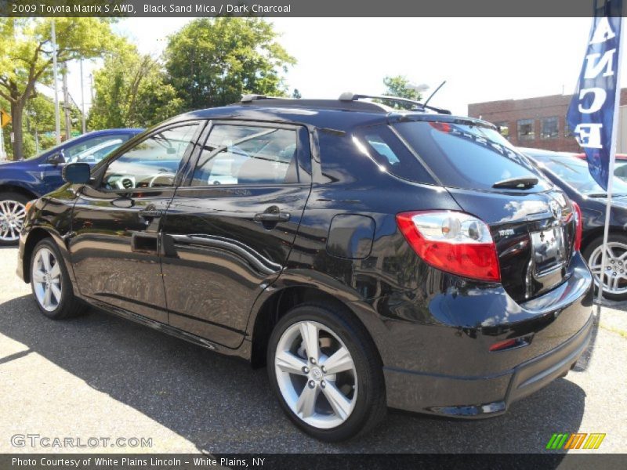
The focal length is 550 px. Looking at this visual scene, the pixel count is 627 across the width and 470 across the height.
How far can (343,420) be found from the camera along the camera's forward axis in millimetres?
2641

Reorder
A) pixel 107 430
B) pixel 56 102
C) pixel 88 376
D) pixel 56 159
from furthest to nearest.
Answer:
pixel 56 102 > pixel 56 159 > pixel 88 376 > pixel 107 430

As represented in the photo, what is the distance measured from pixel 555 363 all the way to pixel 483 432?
2.00 feet

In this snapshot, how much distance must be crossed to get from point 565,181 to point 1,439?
222 inches

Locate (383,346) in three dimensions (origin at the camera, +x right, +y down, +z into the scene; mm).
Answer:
(316, 502, 2453)

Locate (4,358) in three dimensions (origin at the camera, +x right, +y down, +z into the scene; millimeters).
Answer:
(-2177, 869, 3840)

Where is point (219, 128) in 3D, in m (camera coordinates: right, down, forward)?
(-0.59, -0.67, 3.40)

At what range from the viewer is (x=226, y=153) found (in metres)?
3.31

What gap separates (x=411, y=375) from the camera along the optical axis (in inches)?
94.5

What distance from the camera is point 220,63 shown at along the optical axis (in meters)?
42.2

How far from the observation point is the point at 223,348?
3.19m

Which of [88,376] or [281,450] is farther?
[88,376]

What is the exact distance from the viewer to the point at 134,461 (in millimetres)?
2637

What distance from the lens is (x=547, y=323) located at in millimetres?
2506

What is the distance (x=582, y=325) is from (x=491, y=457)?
0.83 m

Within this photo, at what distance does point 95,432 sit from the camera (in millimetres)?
2873

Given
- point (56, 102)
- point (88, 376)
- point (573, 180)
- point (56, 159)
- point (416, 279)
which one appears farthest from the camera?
point (56, 102)

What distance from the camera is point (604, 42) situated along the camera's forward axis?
4.82 metres

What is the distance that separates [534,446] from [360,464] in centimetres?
92

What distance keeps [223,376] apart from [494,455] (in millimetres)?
1738

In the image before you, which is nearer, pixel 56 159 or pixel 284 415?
pixel 284 415

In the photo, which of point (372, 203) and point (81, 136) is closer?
point (372, 203)

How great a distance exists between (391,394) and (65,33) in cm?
2790
